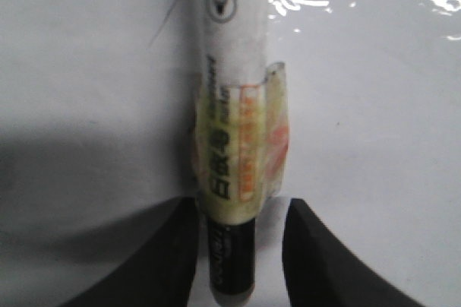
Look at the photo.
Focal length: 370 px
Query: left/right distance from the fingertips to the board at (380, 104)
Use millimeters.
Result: Right 45 millimeters
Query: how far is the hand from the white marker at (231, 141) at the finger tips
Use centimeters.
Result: 3.9 centimeters
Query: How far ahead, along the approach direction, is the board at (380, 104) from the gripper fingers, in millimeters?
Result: 18 millimeters
